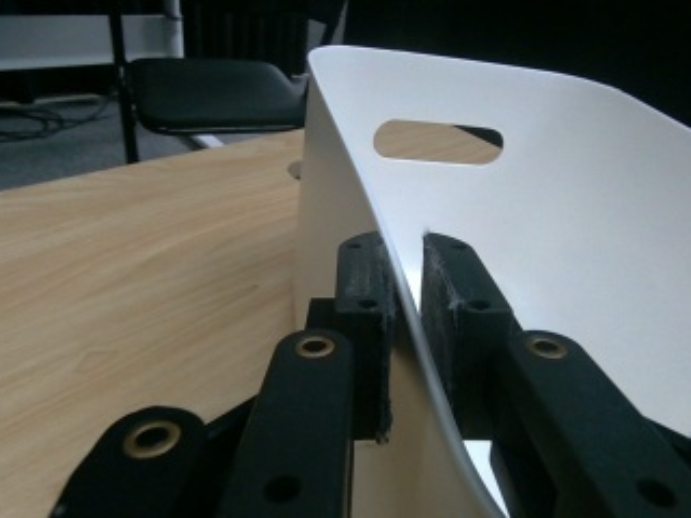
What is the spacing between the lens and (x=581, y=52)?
2.526 ft

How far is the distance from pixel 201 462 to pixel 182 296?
0.247 m

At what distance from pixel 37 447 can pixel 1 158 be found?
5.436 ft

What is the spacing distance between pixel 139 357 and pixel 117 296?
0.052 meters

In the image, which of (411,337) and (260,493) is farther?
(411,337)

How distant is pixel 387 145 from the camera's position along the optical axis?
0.528m

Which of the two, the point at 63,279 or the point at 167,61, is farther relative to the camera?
the point at 167,61

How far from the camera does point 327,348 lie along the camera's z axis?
0.073 m

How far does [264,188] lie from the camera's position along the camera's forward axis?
410 millimetres

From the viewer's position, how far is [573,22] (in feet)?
2.568

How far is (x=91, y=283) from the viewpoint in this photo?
28.9 cm

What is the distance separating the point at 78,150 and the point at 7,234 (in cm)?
150.6

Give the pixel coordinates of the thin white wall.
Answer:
(568, 249)

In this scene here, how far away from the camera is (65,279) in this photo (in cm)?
28.8

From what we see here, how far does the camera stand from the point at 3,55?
56.55 inches

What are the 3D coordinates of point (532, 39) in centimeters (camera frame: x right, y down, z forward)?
(35.5, -41.7, 87.8)

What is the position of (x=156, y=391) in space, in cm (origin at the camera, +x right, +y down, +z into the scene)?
(-9.4, 6.6, 23.5)

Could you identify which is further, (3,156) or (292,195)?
(3,156)
